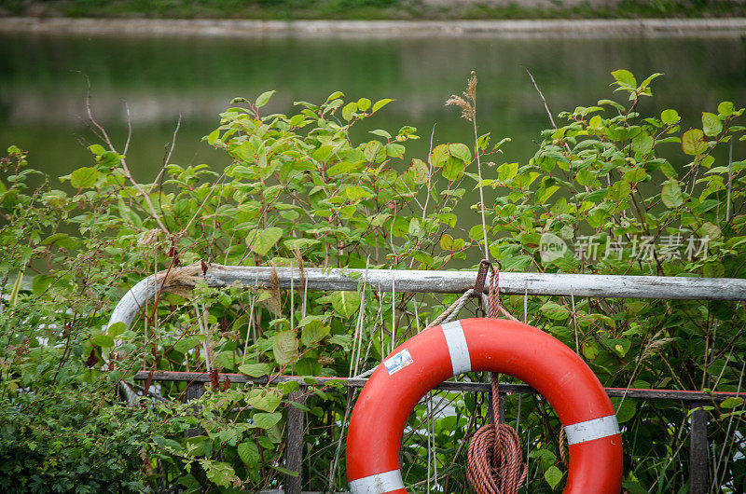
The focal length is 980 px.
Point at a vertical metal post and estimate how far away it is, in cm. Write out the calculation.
Pixel: (295, 443)
Endpoints: (293, 493), (301, 387)
Size in the image = √((301 - 293)² + (493 - 387)²) = 106 px
Actual size ≈ 28.8 cm
Distance = focal length · actual size / size in the image = 980 · 28.8 / 106 = 266.3 cm
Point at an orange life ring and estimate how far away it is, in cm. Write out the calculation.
Pixel: (484, 356)
Endpoints: (357, 399), (609, 401)
Size in the image = √((609 - 357)² + (401 - 399)²) = 252 px
Actual size ≈ 64.7 cm
Distance = focal length · actual size / size in the image = 980 · 64.7 / 252 = 251.6 cm
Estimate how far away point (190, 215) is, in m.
2.968
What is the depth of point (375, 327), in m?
2.752
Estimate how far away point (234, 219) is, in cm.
292.1
